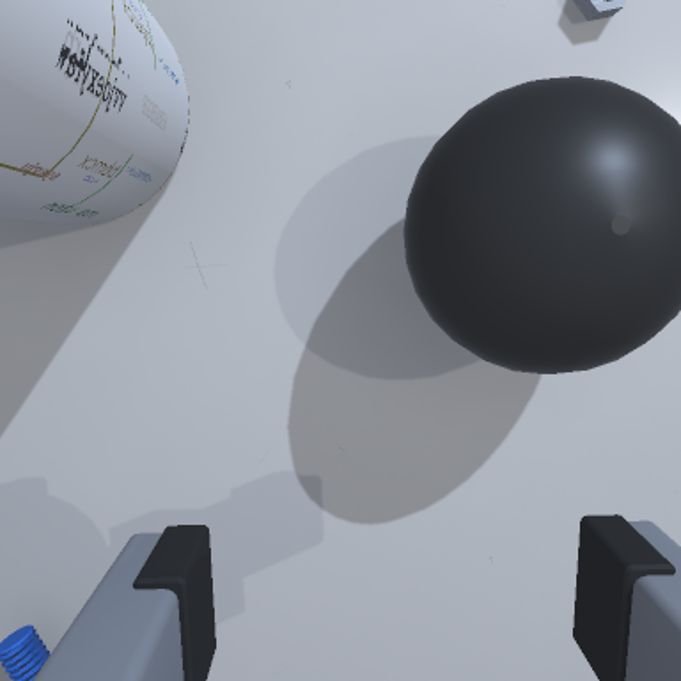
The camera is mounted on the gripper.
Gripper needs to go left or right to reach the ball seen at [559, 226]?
right

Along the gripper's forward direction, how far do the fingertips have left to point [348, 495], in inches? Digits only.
3

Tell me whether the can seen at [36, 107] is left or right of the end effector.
left

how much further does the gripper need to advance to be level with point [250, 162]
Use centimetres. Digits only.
8

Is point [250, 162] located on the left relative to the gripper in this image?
yep

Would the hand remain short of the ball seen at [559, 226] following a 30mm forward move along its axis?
nope

